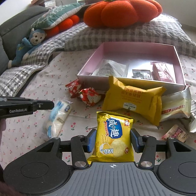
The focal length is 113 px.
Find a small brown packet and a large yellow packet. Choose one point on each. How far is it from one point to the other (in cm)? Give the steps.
Small brown packet: at (176, 133), depth: about 16.8 cm
Large yellow packet: at (133, 99), depth: about 20.0 cm
Offset across the image: about 9.3 cm
Depth offset = 20.0 - 16.8 = 3.2 cm
Straight-line distance = sqrt(offset across the image^2 + depth offset^2) = sqrt(9.3^2 + 3.2^2) = 9.8 cm
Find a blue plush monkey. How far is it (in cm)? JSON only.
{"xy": [30, 45], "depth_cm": 48.7}
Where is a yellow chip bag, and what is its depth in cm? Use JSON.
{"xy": [114, 135], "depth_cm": 13.0}
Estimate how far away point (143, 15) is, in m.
0.321
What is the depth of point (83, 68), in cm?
28.3
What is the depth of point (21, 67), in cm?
41.9
